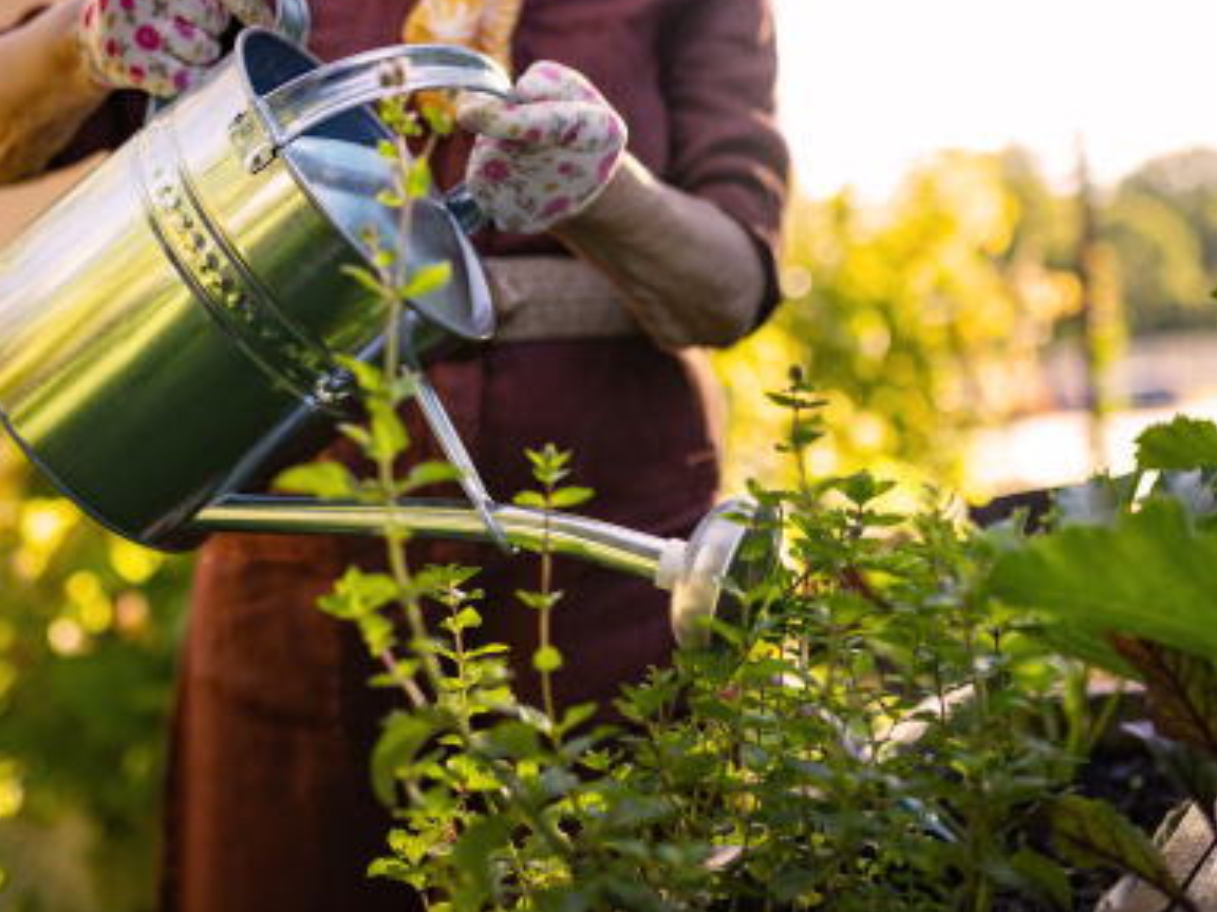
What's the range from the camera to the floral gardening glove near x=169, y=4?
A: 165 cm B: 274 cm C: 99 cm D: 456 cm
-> C
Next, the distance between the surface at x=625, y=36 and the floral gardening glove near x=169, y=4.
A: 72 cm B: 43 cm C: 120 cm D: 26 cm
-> B
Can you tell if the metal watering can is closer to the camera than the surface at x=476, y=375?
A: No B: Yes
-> B
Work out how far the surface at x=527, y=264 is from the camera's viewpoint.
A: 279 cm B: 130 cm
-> B
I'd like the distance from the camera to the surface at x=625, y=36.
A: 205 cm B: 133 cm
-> B
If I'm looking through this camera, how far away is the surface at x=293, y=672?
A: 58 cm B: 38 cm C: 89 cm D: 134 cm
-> D
